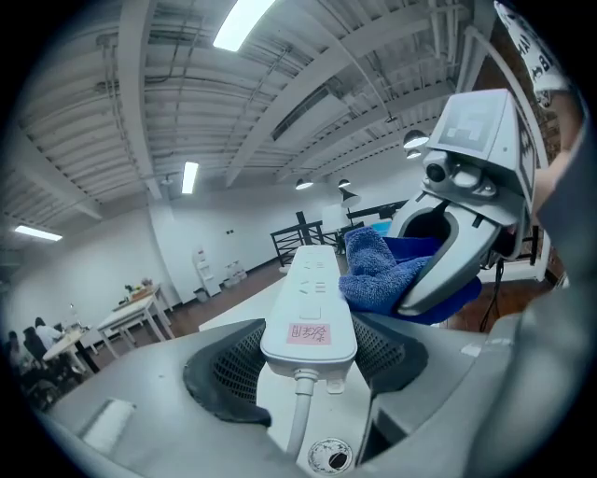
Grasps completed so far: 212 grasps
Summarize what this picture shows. A fisheye view from a gripper shows its dark jaws around a white power strip, with another gripper holding a blue cloth to the right and tables and people in the background of a large room.
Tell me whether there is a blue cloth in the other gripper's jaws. Yes, there is.
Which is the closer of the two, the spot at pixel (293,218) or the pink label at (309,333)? the pink label at (309,333)
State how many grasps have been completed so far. 212 grasps
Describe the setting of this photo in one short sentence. It is a large indoor room with white walls, an exposed white ceiling and a brown floor.
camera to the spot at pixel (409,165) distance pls roughly 3.52 meters
